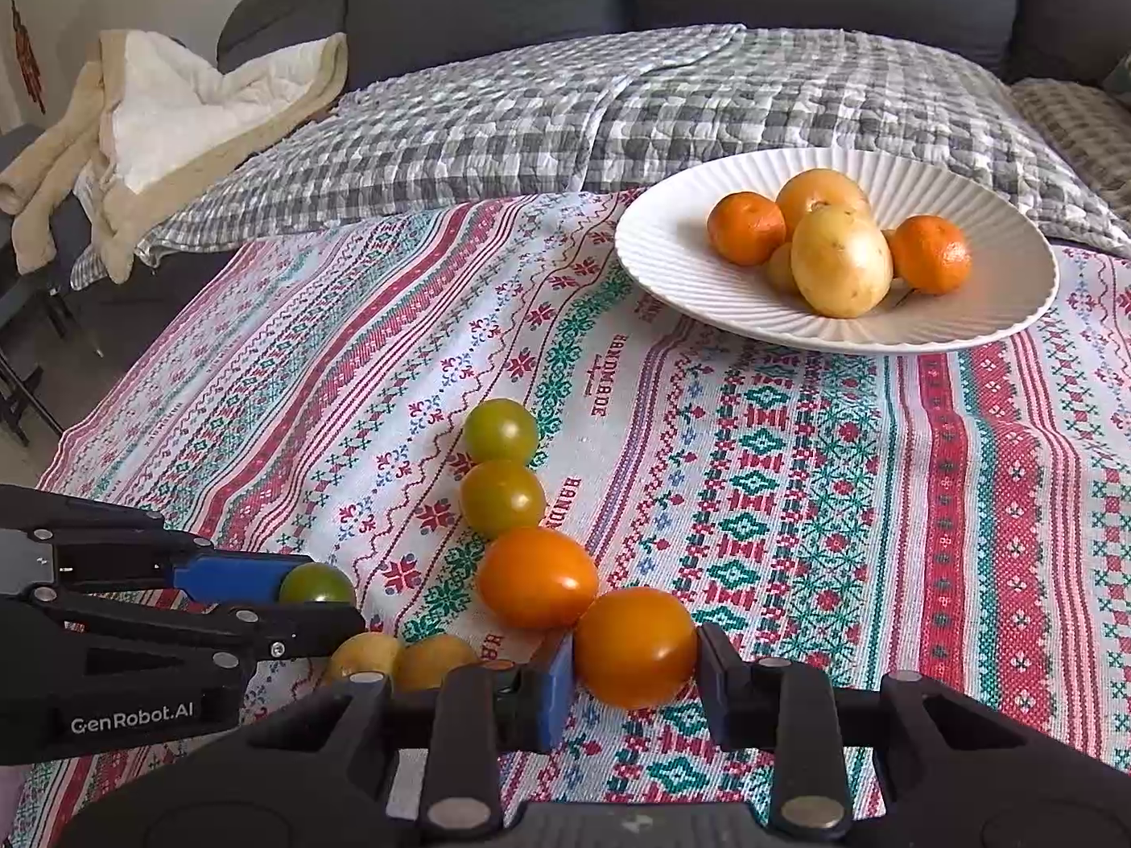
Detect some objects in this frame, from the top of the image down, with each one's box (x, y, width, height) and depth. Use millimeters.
1. white plate: [616, 148, 443, 205], 273 mm
2. small brown potato: [777, 168, 96, 72], 259 mm
3. yellow potato: [790, 206, 103, 112], 224 mm
4. small brown potato: [765, 242, 35, 54], 260 mm
5. small brown potato: [321, 632, 83, 53], 165 mm
6. small brown potato: [394, 633, 85, 59], 161 mm

